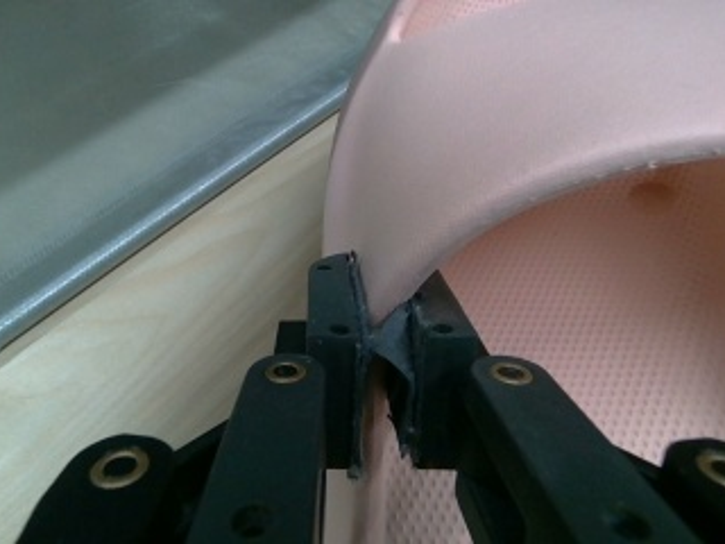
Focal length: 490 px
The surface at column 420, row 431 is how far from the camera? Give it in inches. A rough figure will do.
3 inches
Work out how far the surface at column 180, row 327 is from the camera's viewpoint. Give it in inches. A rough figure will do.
8 inches
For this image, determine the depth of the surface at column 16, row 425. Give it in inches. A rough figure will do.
7 inches
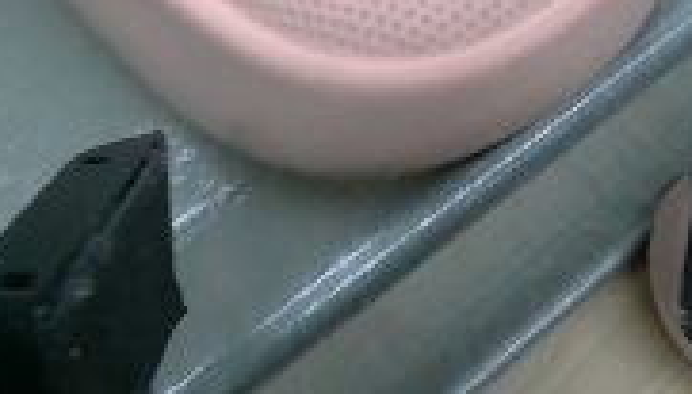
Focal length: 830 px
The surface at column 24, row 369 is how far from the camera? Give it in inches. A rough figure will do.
3 inches
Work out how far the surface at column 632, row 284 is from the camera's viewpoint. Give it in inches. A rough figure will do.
13 inches
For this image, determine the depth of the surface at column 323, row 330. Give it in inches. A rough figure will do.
5 inches
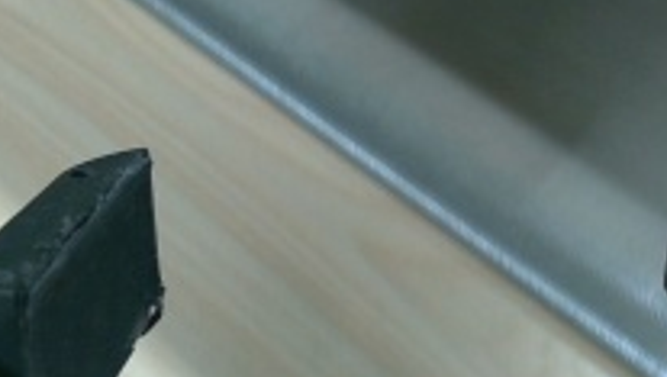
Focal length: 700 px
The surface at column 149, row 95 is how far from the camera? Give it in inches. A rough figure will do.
12 inches
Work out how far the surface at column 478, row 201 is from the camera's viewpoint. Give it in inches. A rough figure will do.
11 inches
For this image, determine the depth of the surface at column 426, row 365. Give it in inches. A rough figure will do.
10 inches
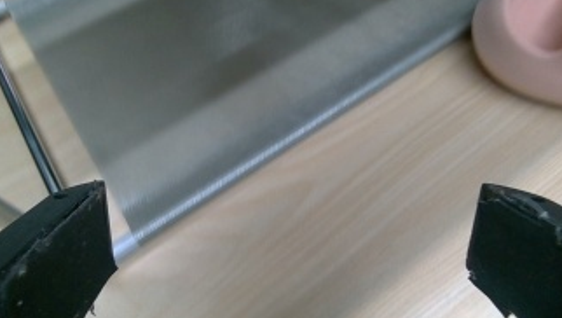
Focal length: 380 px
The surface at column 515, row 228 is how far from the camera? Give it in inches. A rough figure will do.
3 inches
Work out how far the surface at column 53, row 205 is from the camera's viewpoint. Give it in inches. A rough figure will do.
3 inches
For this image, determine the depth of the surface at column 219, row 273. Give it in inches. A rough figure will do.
9 inches
